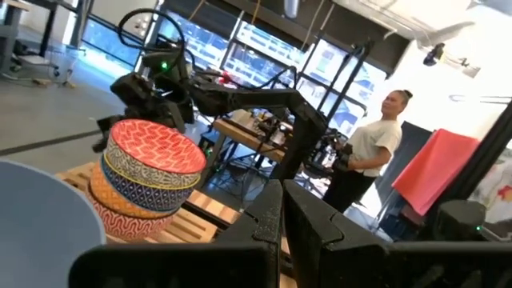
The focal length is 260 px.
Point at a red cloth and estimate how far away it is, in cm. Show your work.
Position in the image: (434, 167)
Opposite edges: (407, 200), (460, 135)
Size in the image = √((460 - 407)² + (200 - 135)²) = 84 px
Actual size ≈ 105.7 cm
Depth = focal length · actual size / size in the image = 260 · 105.7 / 84 = 327.2 cm
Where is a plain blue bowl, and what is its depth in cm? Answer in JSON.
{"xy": [52, 229], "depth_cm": 18.9}
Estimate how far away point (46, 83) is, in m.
3.29
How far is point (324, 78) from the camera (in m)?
4.71
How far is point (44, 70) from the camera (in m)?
3.37
